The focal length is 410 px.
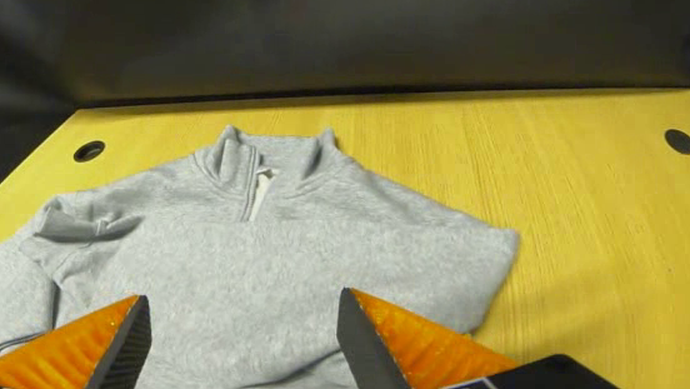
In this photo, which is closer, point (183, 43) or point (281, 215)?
point (281, 215)

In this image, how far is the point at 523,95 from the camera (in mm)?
548

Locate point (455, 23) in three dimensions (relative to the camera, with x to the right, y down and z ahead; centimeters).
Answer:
(15.7, -23.9, 46.6)

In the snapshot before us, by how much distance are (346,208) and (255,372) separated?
0.642 ft

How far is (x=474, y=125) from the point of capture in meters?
0.510

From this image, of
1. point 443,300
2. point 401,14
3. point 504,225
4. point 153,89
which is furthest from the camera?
point 153,89

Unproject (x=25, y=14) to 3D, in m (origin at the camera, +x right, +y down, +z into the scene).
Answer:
(-0.471, -0.302, 0.402)

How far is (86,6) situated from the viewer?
0.415m

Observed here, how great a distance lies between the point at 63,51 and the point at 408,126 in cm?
53.9

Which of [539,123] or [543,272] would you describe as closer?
[543,272]

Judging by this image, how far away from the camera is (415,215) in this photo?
1.245 feet

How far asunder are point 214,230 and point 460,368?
1.075 ft

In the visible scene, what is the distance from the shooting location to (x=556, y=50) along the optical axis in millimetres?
486

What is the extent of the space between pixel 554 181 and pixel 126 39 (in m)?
0.603

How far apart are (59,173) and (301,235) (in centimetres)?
42.5

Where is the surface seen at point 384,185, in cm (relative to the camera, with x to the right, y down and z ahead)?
(4.2, -0.9, 42.0)

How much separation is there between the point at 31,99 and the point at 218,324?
0.618 meters

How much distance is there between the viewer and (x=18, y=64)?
477 mm

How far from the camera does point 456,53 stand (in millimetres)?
503

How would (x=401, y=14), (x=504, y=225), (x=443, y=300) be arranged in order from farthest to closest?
(x=401, y=14) → (x=504, y=225) → (x=443, y=300)

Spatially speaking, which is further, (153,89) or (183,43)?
(153,89)

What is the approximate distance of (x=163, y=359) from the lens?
27.9cm

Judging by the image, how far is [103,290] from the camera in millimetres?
327
